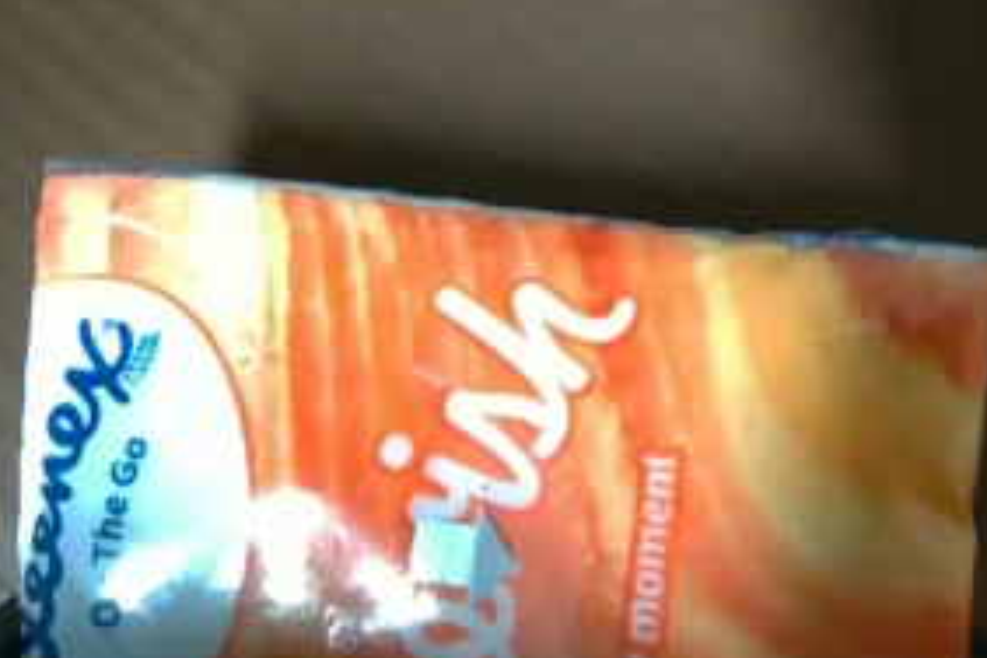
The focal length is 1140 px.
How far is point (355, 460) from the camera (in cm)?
7.3
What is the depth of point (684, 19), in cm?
12.1
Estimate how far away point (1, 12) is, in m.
0.126
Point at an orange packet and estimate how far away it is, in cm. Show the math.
Pixel: (495, 488)
Opposite edges: (23, 502), (968, 591)
Size in the image = √((968 - 23)² + (591 - 502)²) = 949 px
True size ≈ 6.1 cm
Distance = focal length × true size / size in the image = 1140 × 6.1 / 949 = 7.3 cm
